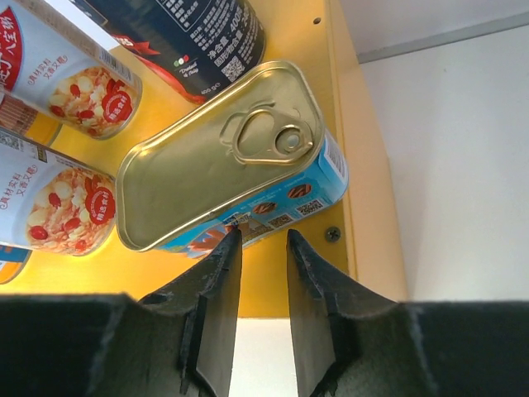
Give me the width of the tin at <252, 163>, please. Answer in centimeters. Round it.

7 centimeters

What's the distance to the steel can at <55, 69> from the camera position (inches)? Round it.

8 inches

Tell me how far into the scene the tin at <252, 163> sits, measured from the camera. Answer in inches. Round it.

5 inches

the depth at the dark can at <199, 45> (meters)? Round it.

0.17 meters

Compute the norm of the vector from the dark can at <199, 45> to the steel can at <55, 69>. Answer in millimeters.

101 millimeters

